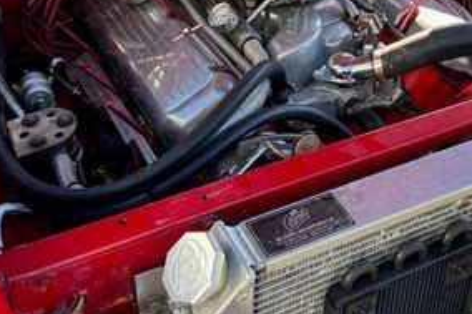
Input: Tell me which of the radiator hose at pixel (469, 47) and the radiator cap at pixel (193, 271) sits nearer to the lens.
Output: The radiator cap, I think.
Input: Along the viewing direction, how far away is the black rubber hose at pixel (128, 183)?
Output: Maybe 1.55 m.
